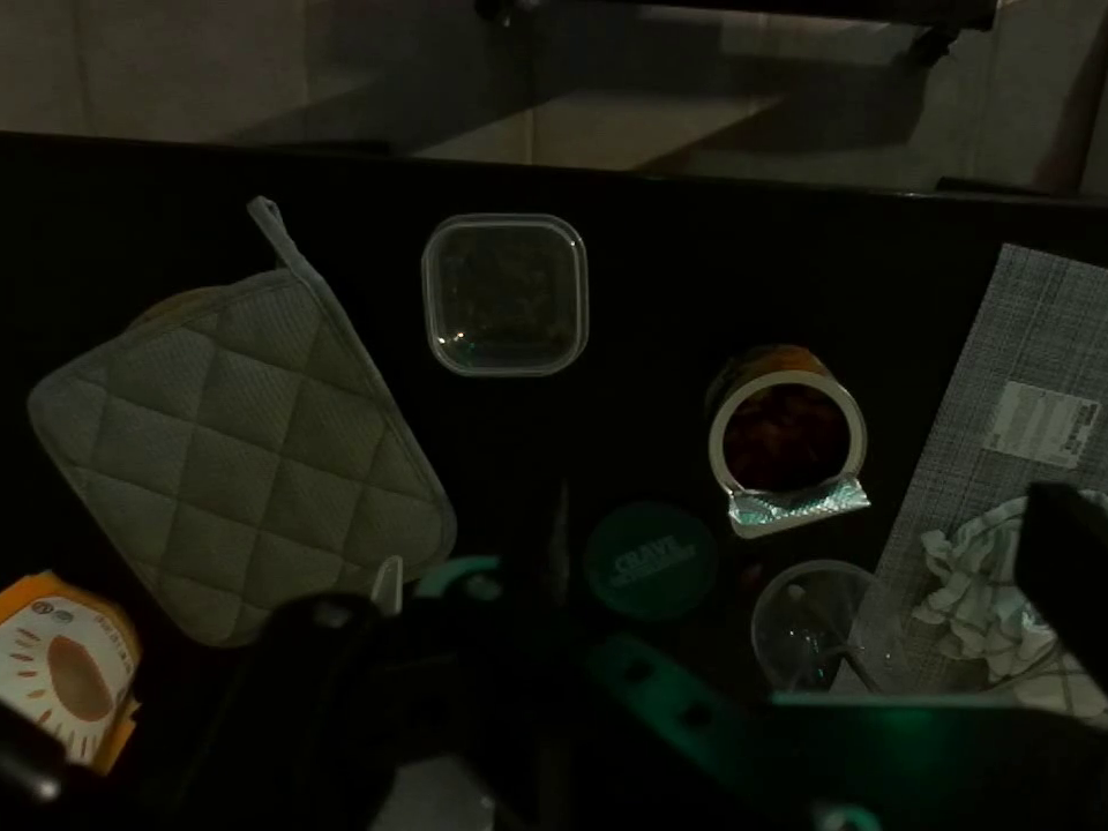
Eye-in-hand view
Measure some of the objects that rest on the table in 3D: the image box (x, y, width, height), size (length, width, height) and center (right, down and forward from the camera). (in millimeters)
open snack can: [708, 345, 162, 194], [87, 83, 77], [129, 6, 473] mm
clear square plastic container: [422, 214, 167, 162], [90, 88, 27], [-25, -70, 489] mm

